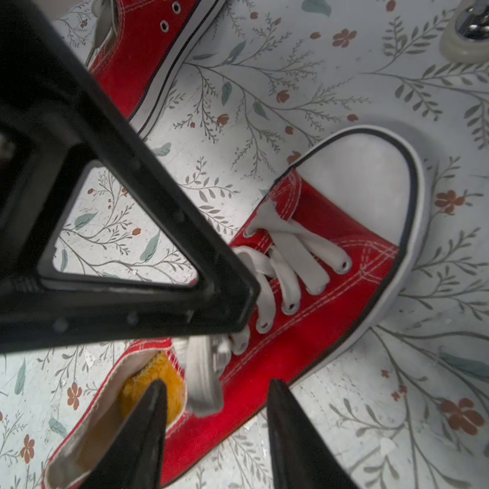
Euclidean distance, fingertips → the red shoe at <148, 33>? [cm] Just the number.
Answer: 26.8
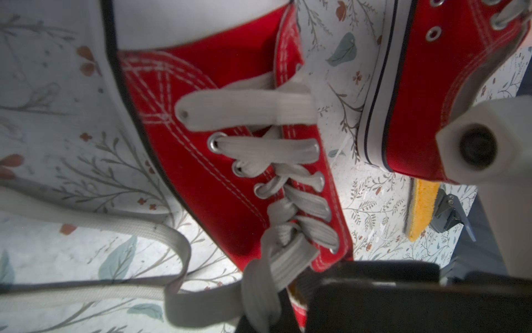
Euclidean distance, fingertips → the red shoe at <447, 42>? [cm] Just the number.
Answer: 17.9
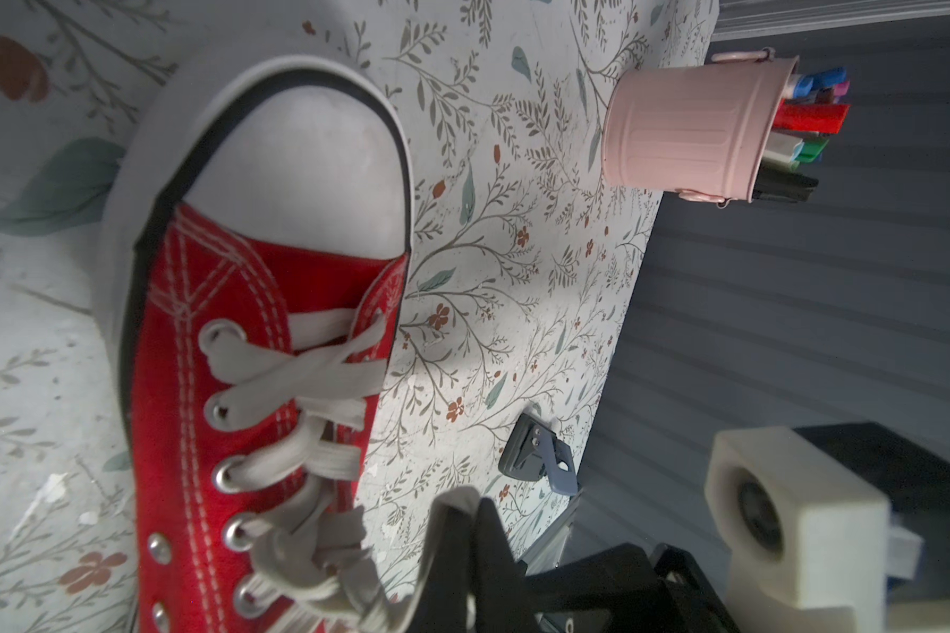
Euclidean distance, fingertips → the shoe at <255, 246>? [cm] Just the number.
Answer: 8.4
